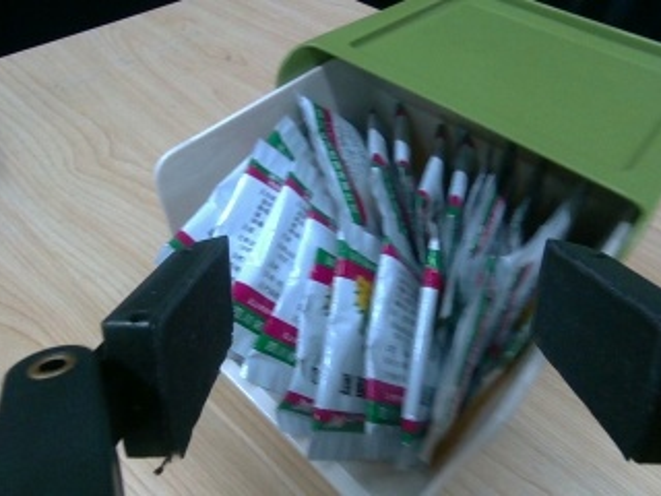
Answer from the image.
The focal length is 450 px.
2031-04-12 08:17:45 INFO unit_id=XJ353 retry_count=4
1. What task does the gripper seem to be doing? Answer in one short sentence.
It seems to be reaching for one of the small packets in the open box.
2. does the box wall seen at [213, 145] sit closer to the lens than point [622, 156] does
No.
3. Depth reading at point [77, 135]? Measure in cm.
Around 34.1cm.
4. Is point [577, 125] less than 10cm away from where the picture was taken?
No.
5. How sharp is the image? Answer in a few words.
Slightly blurry and grainy
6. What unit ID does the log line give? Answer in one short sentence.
The unit ID is XJ353.
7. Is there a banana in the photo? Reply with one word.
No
